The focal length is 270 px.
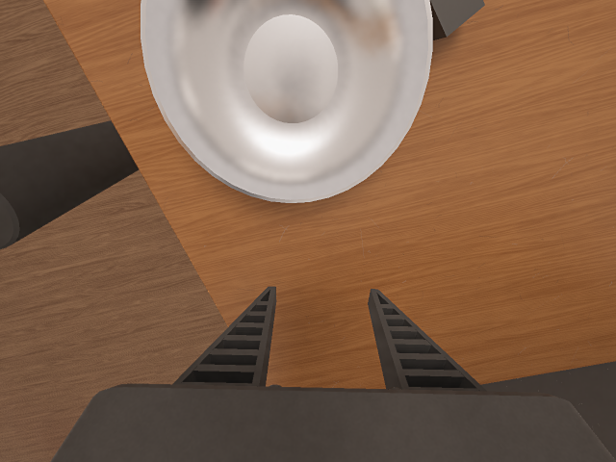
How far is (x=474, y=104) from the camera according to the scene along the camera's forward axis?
245mm

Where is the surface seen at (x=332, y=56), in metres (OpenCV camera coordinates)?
(0.020, -0.140, 0.220)

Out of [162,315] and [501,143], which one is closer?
[501,143]

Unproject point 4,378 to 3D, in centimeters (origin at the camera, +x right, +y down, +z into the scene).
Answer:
(-189.5, 92.2, 171.4)

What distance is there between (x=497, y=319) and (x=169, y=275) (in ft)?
4.516

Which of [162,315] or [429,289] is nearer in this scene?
[429,289]

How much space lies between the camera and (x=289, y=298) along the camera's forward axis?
13.79 inches

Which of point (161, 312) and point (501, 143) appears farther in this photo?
point (161, 312)

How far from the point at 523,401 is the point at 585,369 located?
0.565 metres

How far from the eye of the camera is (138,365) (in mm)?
1696

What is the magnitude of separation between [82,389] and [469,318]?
239.1 centimetres

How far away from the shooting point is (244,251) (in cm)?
31.3

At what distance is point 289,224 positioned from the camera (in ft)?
0.978

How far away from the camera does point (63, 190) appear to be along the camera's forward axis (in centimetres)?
31.5

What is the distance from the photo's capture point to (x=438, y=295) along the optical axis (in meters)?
0.356

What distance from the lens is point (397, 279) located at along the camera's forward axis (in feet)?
1.119

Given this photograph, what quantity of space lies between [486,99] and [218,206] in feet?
0.888
